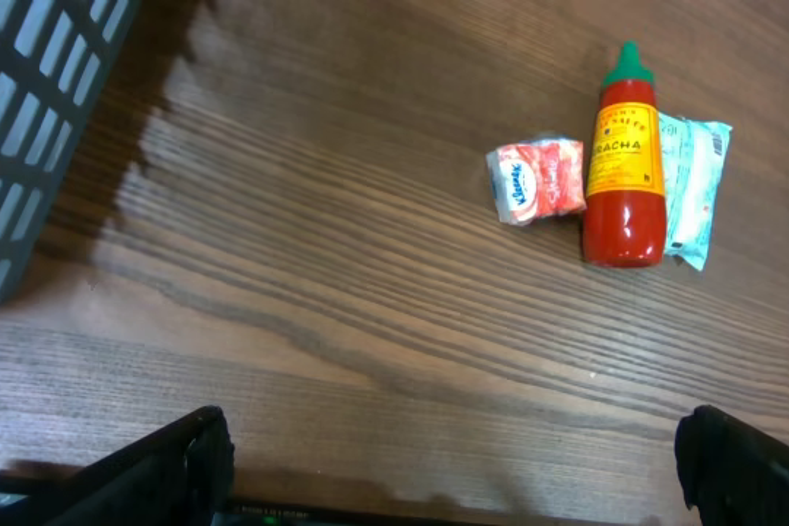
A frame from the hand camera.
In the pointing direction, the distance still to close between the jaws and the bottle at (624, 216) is 24.6 centimetres.
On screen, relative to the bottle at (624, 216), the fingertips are lower.
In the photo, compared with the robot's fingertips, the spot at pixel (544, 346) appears higher.
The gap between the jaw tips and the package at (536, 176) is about 26.8 centimetres.
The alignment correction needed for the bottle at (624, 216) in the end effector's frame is 11.6 centimetres to the right and 4.5 centimetres down.
